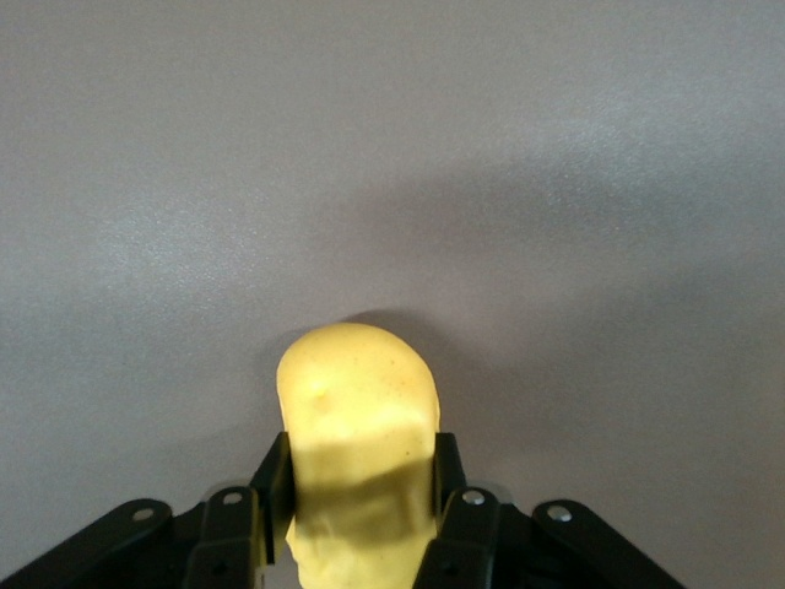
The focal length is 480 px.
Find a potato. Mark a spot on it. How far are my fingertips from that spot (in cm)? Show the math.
Where the fingertips would meet: at (366, 479), depth ≈ 16.4 cm
Potato: at (358, 399), depth ≈ 13.8 cm
Forward = object depth - fingertip depth = 13.8 - 16.4 = -2.6 cm
Right of the fingertips ≈ -0.1 cm
Down from the fingertips ≈ -3.3 cm
Distance = √(forward² + right² + down²) = √((-2.6)² + (-0.1)² + (-3.3)²) = 4.2 cm
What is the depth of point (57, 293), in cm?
18.0
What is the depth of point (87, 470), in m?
0.189
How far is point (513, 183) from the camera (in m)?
0.172
